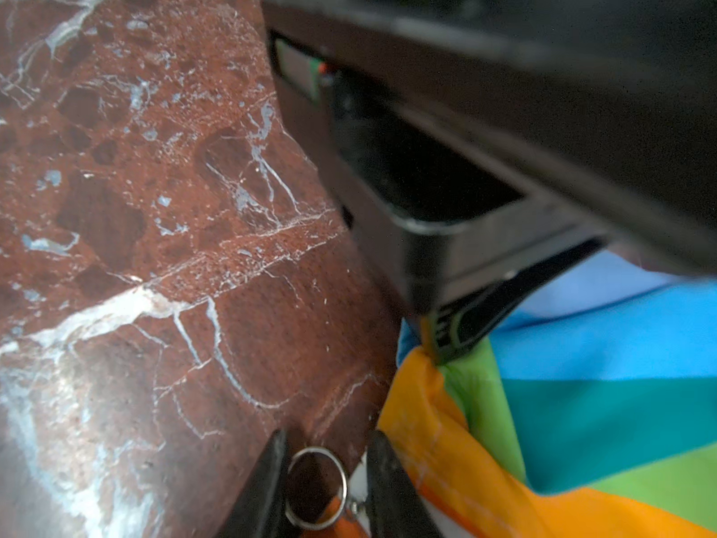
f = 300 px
the surface at <503, 387> distance from viewpoint (cm):
11
distant one of the surface at <423, 449>, the surface at <131, 31>:
surface at <131, 31>
point-to-point distance the surface at <503, 387>–the surface at <41, 396> (cm):
15
farther from viewpoint the surface at <41, 396> vs the surface at <177, 175>:
surface at <177, 175>
Euclidean distance the surface at <189, 425> to the surface at <131, 31> (cm):
16
depth of the surface at <189, 425> (cm):
9
3D distance between the surface at <412, 374> and the surface at <177, 175> (cm):
11
